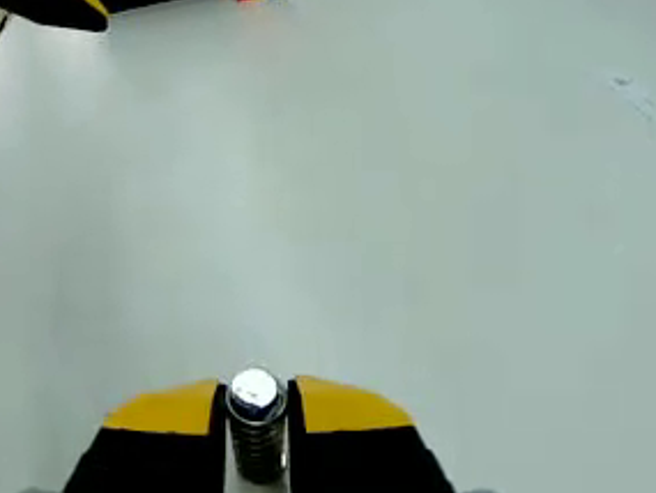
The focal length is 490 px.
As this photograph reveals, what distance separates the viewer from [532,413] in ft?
0.56

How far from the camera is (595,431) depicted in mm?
161

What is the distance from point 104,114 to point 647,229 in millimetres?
363

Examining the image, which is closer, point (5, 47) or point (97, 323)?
point (97, 323)

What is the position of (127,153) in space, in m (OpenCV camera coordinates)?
(-0.123, -0.055, 0.276)

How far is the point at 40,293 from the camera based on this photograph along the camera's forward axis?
0.20 meters

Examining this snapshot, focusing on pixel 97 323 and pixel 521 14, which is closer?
pixel 97 323

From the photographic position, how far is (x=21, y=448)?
14.4 centimetres

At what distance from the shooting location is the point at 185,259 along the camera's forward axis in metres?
0.22

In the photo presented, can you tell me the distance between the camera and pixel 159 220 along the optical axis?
9.31 inches

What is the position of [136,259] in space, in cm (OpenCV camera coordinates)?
(-8.9, 0.8, 21.6)

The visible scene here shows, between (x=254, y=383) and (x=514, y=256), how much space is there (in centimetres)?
15.8

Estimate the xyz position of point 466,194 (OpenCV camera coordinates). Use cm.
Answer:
(7.6, -2.6, 26.0)

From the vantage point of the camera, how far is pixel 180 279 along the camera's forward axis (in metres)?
0.21

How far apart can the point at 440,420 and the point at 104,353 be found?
0.13 m

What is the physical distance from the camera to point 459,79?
0.36 metres

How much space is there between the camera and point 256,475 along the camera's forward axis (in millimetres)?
143

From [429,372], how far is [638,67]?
0.43 m

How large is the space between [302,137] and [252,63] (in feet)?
0.39

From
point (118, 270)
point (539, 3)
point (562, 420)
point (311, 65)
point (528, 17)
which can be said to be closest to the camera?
point (562, 420)

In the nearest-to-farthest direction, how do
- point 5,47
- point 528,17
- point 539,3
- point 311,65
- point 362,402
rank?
point 362,402
point 311,65
point 5,47
point 528,17
point 539,3

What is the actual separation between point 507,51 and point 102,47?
0.39 metres

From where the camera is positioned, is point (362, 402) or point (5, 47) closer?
point (362, 402)
